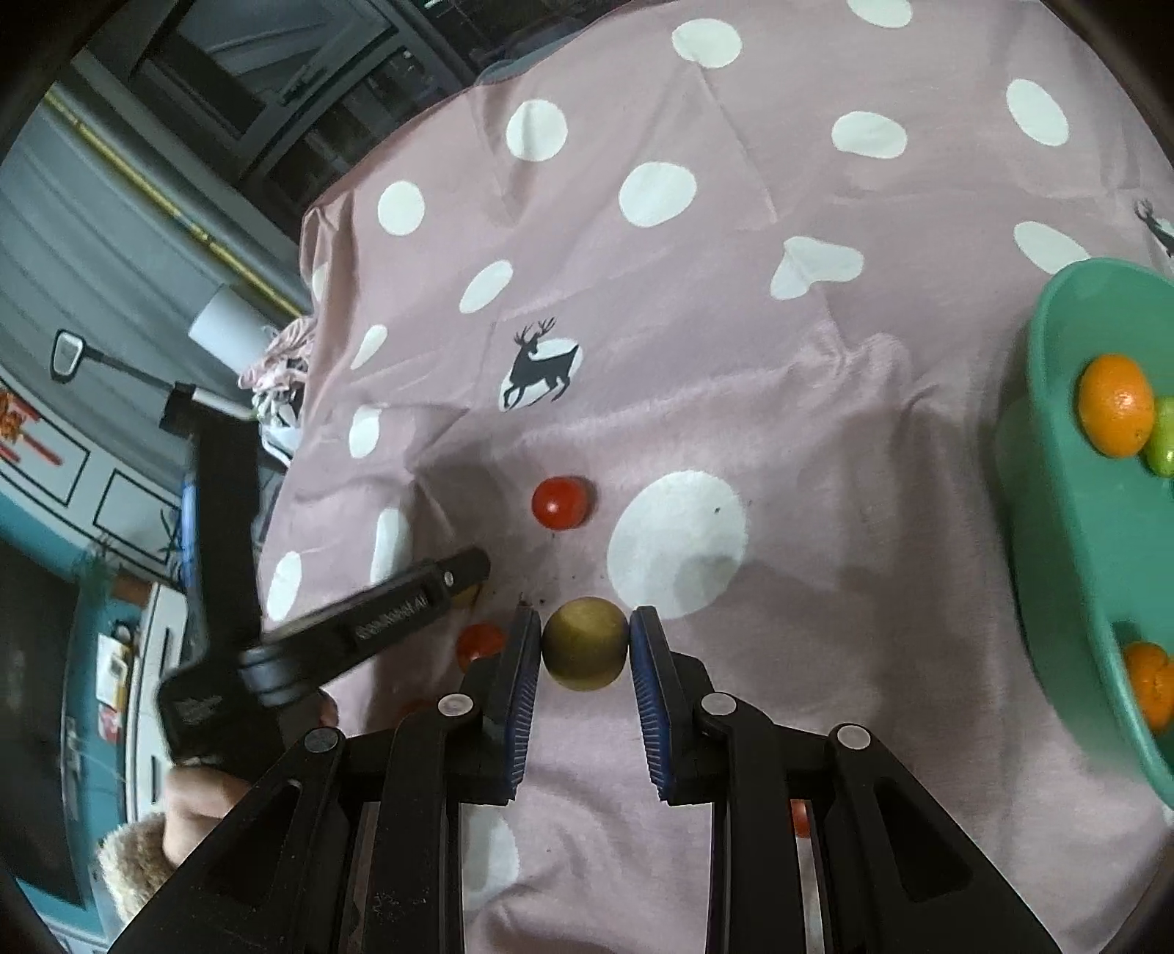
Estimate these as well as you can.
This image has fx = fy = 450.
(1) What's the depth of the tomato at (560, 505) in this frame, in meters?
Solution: approx. 0.222 m
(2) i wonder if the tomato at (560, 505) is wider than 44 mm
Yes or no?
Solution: no
